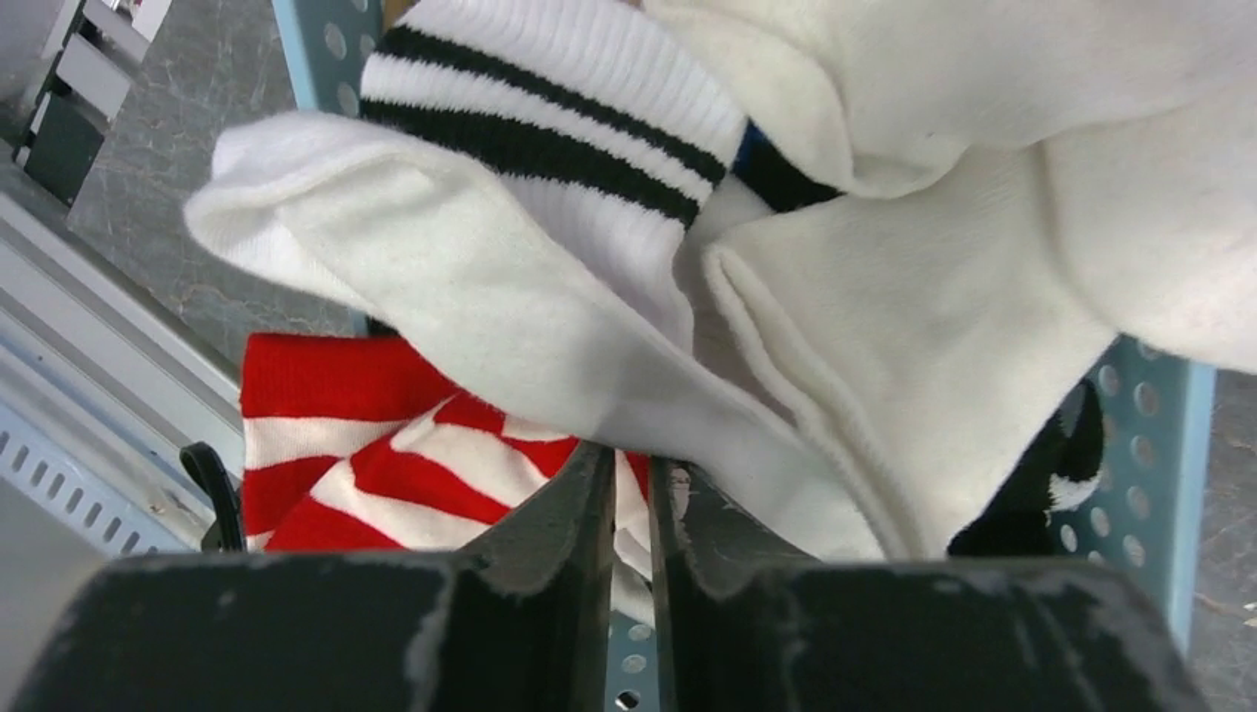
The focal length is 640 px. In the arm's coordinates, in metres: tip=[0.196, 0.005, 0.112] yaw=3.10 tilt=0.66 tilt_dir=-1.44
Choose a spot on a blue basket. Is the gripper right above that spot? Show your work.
Blue basket: at (1133, 530)
Going straight down, the gripper lands at: (668, 344)
Gap right in the picture ≈ 0.135 m
Gap up in the picture ≈ -0.034 m
Picture right, in the arm's axes = (cos(yaw), sin(yaw)) = (cos(3.10), sin(3.10)) = (-0.999, 0.042)
Picture up, in the arm's axes = (-sin(yaw), cos(yaw)) = (-0.042, -0.999)
Move = gap right · picture right + gap up · picture up = 0.135 · (-0.999, 0.042) + (-0.034) · (-0.042, -0.999) = (-0.133, 0.040) m
Goal = tip + move = (0.196, 0.005) + (-0.133, 0.040) = (0.063, 0.045) m
Distance to move = √((-0.133)² + 0.040²) = 0.139 m
Lined up (within 0.02 m)? 0.139 ≥ 0.02, so no
